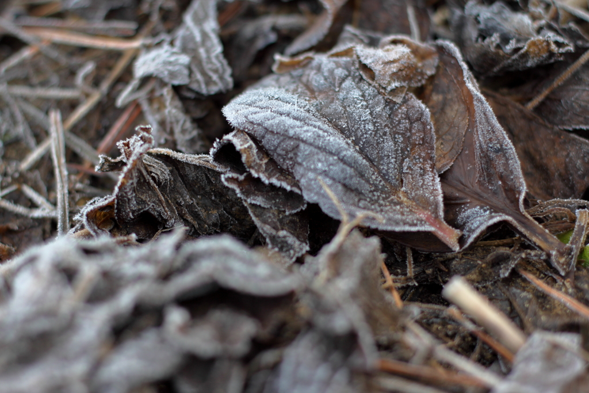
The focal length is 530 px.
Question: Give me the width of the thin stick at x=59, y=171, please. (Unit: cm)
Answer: It's about 0.4cm across.

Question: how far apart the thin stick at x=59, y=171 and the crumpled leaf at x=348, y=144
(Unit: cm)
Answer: Around 9.5cm, point to point.

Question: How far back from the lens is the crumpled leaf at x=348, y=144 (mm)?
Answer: It's roughly 133mm from the lens.

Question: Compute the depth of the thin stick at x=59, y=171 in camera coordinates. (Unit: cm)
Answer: The thin stick at x=59, y=171 sits about 16.8cm away.

